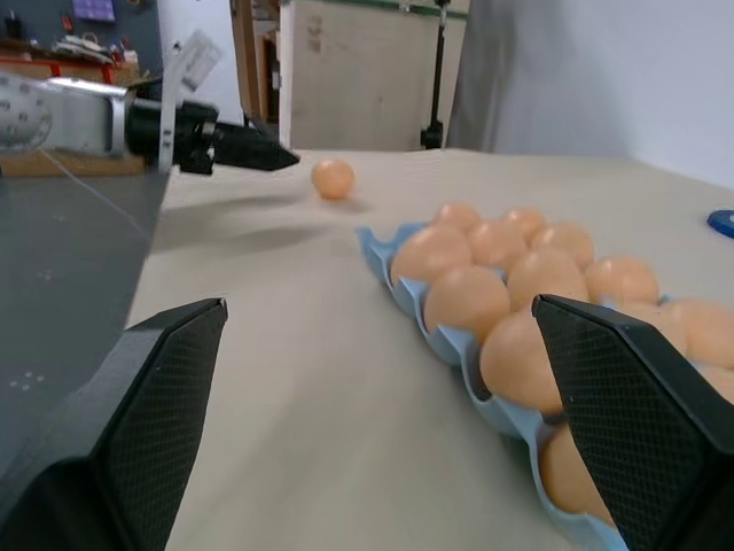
The distance between the lens and the loose egg is 17 inches.
The estimated distance from the loose egg to the carton is 11 inches.
The image puts the carton at a depth of 8 inches.
